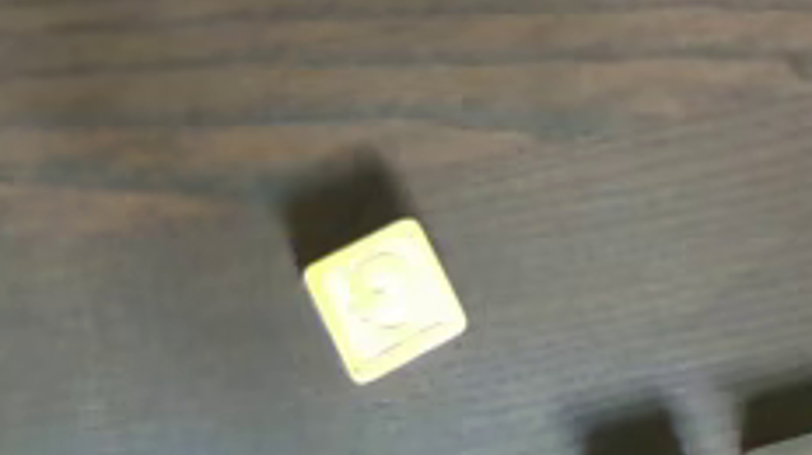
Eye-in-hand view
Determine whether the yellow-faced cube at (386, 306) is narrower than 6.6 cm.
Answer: Yes
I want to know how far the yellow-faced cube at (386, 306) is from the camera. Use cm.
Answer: Roughly 26.9 cm
